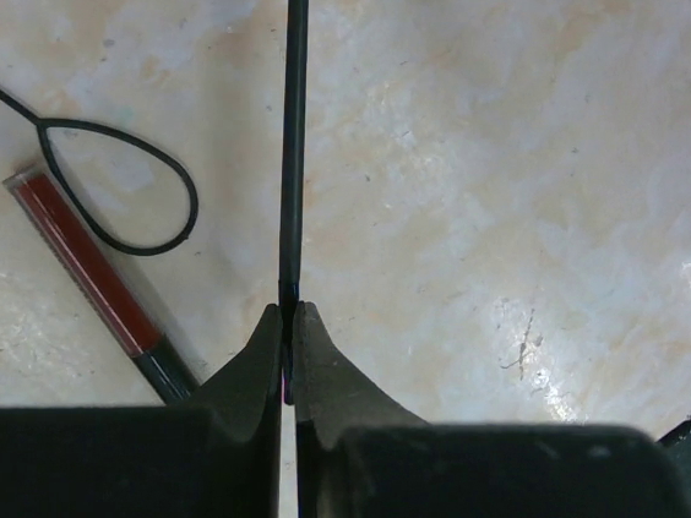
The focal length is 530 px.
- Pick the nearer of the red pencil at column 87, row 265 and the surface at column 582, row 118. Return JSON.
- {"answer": "red pencil at column 87, row 265"}
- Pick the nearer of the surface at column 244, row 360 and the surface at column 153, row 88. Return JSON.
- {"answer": "surface at column 244, row 360"}
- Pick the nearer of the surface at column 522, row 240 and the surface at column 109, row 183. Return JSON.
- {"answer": "surface at column 109, row 183"}
